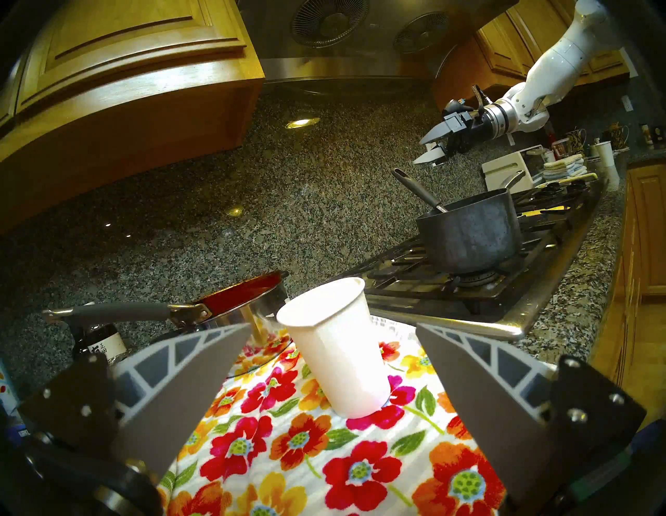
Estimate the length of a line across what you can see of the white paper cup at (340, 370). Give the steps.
True size ≈ 12.8 cm
Edges: (317, 286), (353, 418)
Size in pixels = sqrt((353 - 317)^2 + (418 - 286)^2) = 137 px
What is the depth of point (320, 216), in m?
0.761
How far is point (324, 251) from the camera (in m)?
0.759
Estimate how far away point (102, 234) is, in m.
0.503
